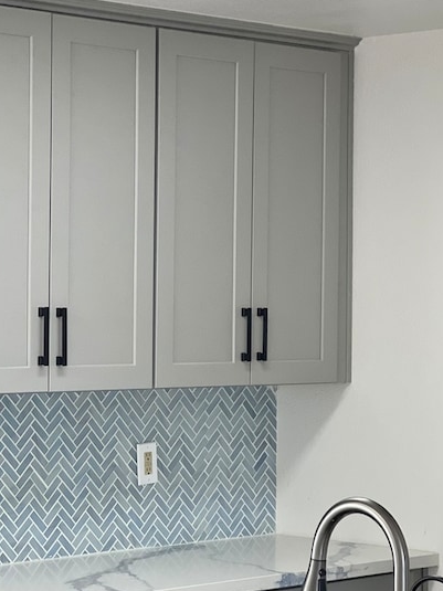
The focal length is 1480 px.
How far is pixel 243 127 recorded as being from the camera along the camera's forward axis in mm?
4446

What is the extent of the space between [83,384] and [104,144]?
667mm

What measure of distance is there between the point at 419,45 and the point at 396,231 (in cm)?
58

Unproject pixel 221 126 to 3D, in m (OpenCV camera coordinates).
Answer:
(0.00, -0.50, 4.39)

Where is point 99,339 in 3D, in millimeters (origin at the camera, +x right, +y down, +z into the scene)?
(-336, 122, 4088)

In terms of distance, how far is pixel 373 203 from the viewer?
186 inches

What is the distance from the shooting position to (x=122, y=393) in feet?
15.0

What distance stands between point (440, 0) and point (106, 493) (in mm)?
1768

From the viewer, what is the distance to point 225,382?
4409 mm

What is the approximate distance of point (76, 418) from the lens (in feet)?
14.6

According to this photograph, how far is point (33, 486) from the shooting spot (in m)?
4.35

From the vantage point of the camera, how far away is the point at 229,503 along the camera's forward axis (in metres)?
4.86

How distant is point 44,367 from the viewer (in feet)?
13.0

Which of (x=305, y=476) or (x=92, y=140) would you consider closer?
(x=92, y=140)

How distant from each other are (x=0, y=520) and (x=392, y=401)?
4.21ft

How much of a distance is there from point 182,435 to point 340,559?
68 centimetres

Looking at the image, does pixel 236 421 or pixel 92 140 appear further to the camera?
pixel 236 421

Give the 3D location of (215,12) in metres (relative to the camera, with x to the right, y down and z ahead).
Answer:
(-0.02, -0.80, 4.22)

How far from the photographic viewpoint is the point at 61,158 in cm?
401

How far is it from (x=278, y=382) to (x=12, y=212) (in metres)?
1.09
